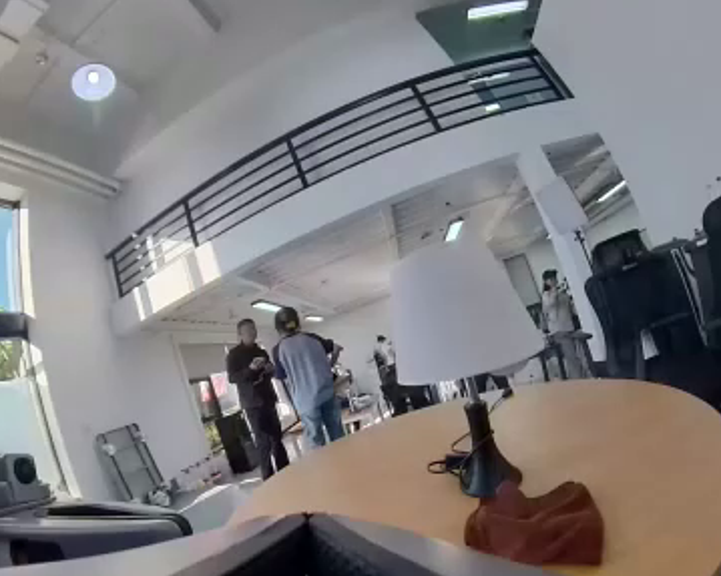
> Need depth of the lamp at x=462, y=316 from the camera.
35 centimeters
